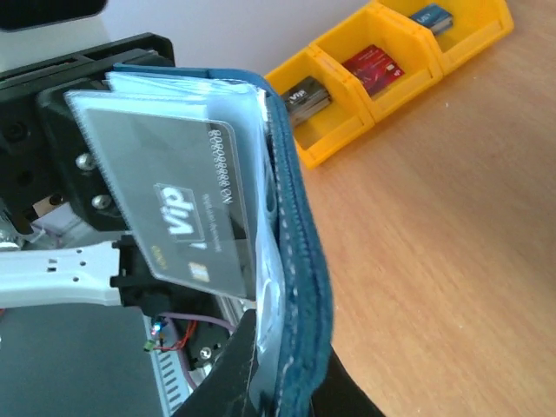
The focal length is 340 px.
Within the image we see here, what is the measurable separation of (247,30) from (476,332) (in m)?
0.552

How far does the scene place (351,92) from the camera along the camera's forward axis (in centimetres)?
48.9

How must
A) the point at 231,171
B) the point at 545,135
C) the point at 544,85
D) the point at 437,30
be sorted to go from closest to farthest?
the point at 231,171 → the point at 545,135 → the point at 544,85 → the point at 437,30

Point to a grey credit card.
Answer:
(175, 209)

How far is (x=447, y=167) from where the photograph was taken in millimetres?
458

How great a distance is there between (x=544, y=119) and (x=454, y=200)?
0.159 m

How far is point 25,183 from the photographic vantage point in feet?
0.452

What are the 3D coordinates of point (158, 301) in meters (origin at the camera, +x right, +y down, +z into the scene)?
(-0.137, 0.111, 0.398)

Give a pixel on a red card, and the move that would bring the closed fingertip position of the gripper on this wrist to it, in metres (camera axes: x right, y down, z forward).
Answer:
[375,65], offset (0.171, -0.275, 0.487)

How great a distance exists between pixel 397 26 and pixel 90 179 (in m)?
0.524

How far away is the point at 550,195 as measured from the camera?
394 millimetres

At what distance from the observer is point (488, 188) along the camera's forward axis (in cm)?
42.4

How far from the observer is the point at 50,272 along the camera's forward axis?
0.360 meters

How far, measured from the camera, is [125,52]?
0.508ft

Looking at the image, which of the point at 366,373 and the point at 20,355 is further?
the point at 20,355

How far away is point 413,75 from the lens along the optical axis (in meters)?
0.541

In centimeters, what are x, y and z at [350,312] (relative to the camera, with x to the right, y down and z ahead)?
(9.2, 13.0, 41.8)

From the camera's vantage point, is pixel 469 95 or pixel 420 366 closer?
pixel 420 366

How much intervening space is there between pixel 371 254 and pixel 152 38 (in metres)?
0.362
